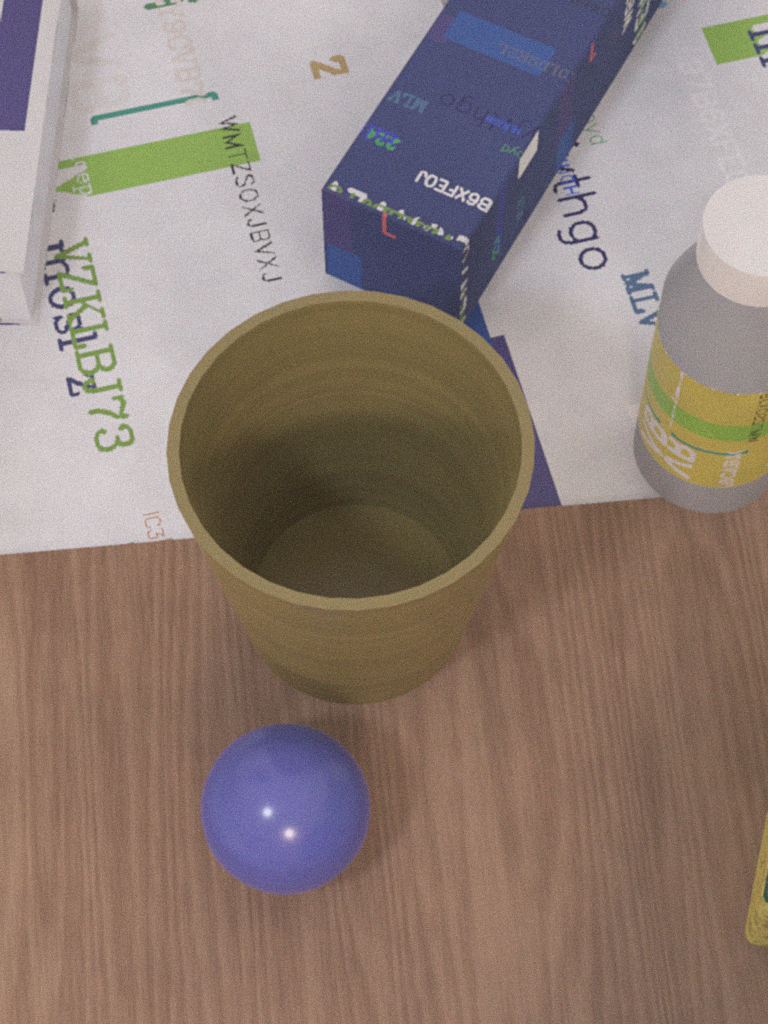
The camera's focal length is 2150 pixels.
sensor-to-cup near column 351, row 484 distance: 23.5 inches
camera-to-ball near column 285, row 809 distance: 20.5 inches
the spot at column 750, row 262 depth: 20.3 inches
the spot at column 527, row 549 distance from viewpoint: 23.7 inches
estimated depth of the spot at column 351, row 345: 21.6 inches
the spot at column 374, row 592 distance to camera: 23.2 inches
